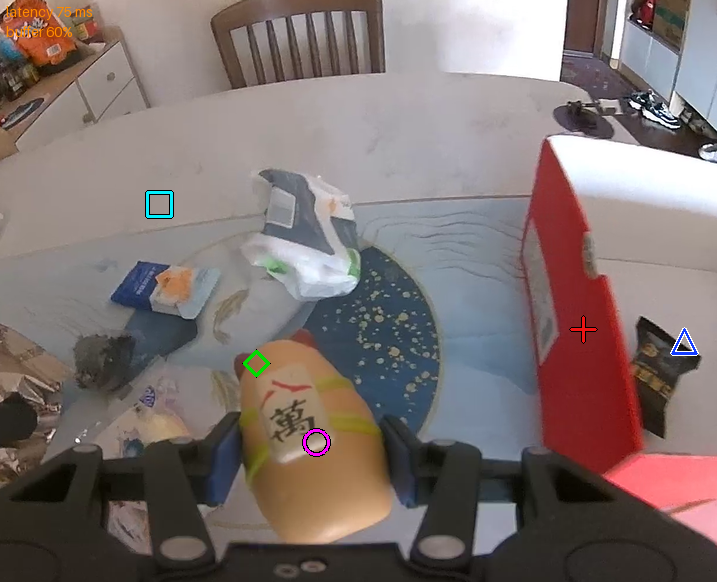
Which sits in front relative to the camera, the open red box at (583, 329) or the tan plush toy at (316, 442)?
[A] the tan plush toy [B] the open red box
A
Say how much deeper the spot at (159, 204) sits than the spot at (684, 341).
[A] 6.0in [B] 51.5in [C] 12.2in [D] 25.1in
A
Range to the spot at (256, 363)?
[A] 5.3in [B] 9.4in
A
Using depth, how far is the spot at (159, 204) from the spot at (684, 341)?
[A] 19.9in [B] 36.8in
A
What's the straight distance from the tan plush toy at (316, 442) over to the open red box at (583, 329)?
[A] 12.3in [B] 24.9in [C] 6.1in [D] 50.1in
C
